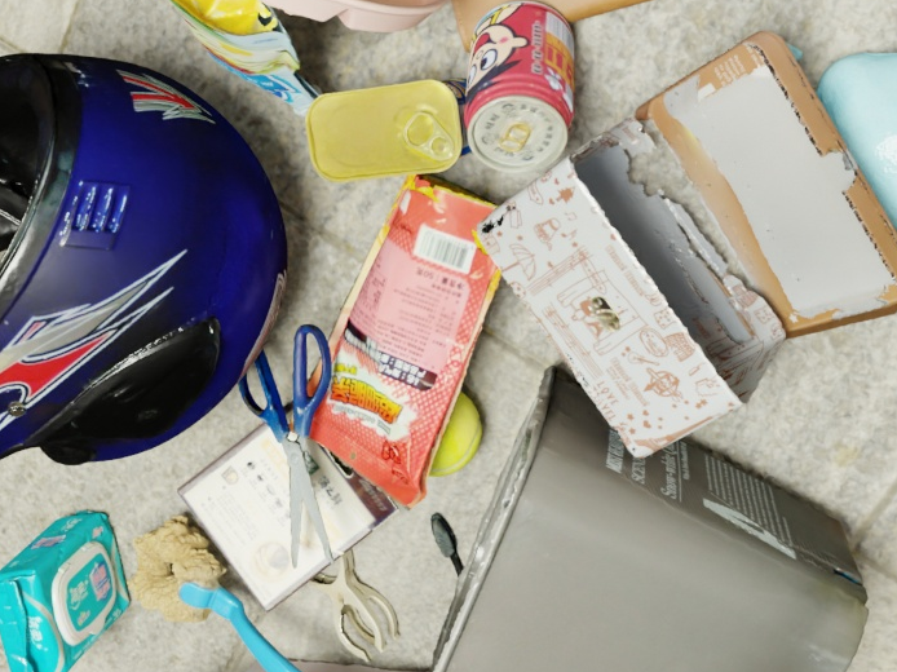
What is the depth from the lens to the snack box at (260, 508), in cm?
87.1
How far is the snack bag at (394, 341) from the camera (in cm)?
79.2
